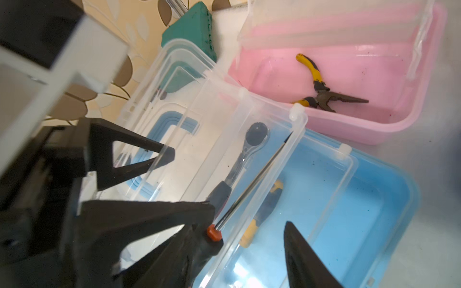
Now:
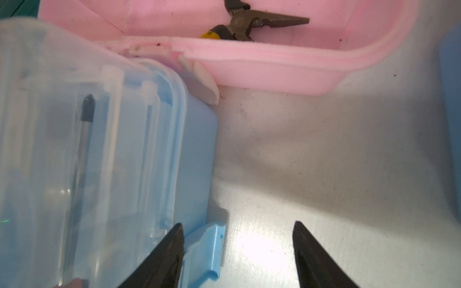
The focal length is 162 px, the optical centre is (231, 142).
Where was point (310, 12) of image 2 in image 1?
[369, 96]
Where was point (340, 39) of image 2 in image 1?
[390, 115]
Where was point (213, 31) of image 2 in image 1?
[305, 99]
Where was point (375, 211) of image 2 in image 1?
[410, 227]
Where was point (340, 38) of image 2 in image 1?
[390, 114]
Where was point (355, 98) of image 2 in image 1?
[398, 151]
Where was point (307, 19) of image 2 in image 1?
[367, 101]
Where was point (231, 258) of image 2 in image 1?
hidden
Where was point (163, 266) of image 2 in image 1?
on the gripper
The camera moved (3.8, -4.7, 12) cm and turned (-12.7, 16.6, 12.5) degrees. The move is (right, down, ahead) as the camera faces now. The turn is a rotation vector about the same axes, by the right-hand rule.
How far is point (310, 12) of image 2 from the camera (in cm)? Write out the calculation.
In image 1: (369, 96)
Lens distortion: small, but non-square pixels can throw off triangulation
Depth by eye: about 14.5 cm
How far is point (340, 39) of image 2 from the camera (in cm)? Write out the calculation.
In image 1: (390, 115)
Lens distortion: small, but non-square pixels can throw off triangulation
Depth by eye: about 13.7 cm
